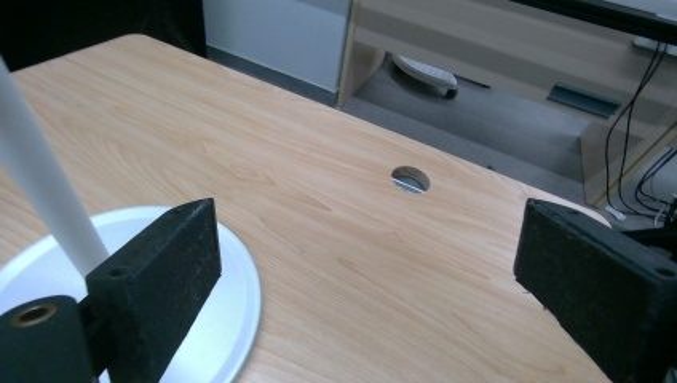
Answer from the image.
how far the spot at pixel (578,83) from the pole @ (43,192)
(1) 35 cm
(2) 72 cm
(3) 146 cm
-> (3)
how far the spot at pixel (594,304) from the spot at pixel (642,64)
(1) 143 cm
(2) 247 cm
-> (1)
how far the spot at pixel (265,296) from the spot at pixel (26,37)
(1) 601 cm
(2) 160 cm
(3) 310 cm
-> (2)
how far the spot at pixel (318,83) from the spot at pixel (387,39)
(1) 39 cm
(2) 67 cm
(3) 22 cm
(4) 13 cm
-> (1)
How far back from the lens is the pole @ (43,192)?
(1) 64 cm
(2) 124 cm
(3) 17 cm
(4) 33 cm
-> (3)
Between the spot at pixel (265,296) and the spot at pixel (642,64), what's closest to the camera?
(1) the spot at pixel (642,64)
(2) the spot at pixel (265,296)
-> (2)
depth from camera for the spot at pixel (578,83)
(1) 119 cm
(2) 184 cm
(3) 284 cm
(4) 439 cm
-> (1)
